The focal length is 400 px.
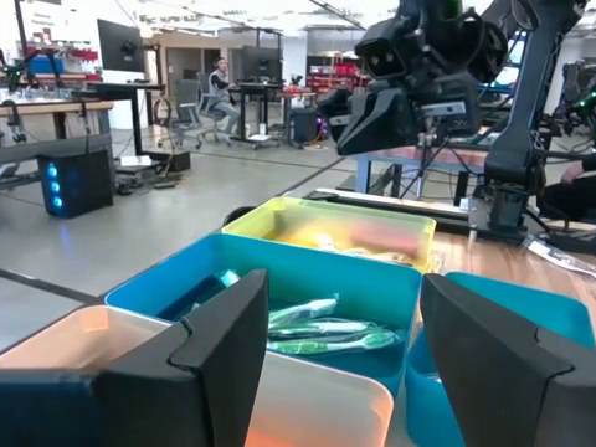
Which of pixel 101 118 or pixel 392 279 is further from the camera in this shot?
pixel 101 118

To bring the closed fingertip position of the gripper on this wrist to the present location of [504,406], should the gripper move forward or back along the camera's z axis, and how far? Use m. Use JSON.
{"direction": "back", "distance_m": 0.042}

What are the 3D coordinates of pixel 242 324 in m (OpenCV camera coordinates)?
(-0.011, 0.020, 0.078)

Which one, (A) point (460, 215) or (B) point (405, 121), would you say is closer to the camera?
(B) point (405, 121)

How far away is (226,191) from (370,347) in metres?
3.828

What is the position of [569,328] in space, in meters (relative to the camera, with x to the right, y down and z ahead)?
(0.252, 0.097, 0.361)

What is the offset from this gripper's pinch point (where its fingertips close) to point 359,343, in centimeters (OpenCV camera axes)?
(4.6, 9.6, 27.8)

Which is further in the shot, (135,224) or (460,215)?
(135,224)

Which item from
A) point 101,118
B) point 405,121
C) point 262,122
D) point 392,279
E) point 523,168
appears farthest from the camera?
point 262,122

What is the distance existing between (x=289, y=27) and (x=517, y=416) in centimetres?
602.7

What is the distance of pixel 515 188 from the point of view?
653 millimetres

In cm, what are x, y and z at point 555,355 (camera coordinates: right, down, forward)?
(4.0, 2.1, 6.1)

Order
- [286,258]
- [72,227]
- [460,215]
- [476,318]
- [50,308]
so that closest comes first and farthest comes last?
[476,318], [286,258], [460,215], [50,308], [72,227]

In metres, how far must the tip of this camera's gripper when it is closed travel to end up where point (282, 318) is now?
0.310

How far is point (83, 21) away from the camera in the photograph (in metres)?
4.440

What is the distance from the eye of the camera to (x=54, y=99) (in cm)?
332.0

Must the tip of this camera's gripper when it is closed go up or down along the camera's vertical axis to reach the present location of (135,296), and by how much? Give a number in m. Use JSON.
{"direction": "down", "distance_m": 0.049}

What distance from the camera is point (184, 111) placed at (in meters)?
5.559

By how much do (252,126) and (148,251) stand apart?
146.01 inches

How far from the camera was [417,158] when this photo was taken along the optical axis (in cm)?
166.2

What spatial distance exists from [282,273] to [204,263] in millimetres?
94

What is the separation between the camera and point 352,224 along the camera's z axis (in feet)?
2.126

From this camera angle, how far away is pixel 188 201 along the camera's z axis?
3.736 meters

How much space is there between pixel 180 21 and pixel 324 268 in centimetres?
583.1

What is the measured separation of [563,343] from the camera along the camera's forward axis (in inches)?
2.55

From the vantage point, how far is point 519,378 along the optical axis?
0.205 feet

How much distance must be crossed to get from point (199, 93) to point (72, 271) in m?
3.814
